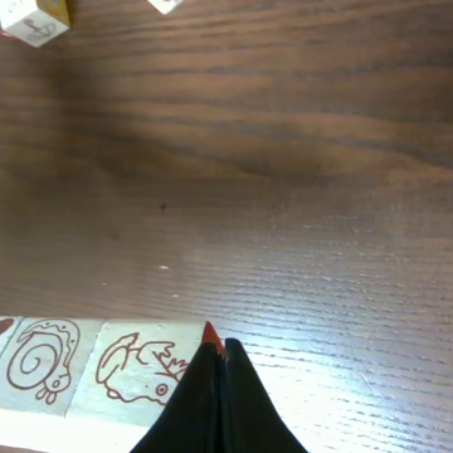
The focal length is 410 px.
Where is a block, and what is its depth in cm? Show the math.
Position in the image: (34, 20)
Opposite edges: (0, 23), (68, 23)
Size in the image = 68 - 0 = 68 px
True size ≈ 4.0 cm
Depth = focal length * true size / size in the image = 410 * 4.0 / 68 = 24.1 cm
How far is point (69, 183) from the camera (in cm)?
26.5
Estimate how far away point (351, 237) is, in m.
0.196
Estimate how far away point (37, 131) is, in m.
0.276
